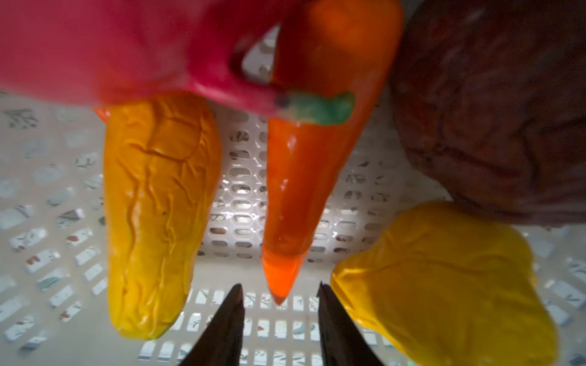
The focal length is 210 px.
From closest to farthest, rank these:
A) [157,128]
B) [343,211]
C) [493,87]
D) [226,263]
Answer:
1. [493,87]
2. [157,128]
3. [343,211]
4. [226,263]

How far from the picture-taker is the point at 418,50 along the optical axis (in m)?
0.063

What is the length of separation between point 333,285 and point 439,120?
8.8cm

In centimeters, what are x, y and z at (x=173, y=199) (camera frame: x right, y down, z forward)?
(-4.3, 0.8, 8.1)

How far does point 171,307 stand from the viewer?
9.9cm

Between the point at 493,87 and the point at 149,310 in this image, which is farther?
the point at 149,310

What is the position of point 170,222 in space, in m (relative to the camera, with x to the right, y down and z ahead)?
(-0.045, 0.017, 0.083)

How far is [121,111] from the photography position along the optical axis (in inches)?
2.86

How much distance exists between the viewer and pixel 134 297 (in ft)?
0.294

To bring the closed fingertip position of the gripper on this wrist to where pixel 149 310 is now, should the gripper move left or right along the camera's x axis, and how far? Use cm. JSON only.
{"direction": "left", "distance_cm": 5.9}

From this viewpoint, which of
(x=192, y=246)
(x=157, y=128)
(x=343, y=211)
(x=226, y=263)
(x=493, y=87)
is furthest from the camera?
(x=226, y=263)

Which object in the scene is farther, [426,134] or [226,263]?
[226,263]

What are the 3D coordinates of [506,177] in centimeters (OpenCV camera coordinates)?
(6.3, 0.0, 5.7)

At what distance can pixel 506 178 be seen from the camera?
0.058m

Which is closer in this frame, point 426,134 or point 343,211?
point 426,134

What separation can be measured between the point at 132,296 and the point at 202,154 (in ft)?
0.219

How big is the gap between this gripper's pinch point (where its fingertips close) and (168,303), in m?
0.053

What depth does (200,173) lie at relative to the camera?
85 millimetres

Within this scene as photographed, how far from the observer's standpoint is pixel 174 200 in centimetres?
8.1

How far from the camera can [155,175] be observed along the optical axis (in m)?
0.076

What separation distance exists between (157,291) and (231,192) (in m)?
0.057

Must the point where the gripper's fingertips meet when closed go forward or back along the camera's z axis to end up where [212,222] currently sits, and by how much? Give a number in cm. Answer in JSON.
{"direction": "forward", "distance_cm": 4.1}

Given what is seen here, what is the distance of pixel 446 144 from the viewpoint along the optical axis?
0.066 meters

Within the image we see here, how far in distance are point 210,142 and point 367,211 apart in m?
0.097

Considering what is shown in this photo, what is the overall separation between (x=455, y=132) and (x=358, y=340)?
0.065m

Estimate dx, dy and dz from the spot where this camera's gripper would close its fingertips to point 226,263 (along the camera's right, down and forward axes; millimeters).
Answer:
(-40, 8, 56)
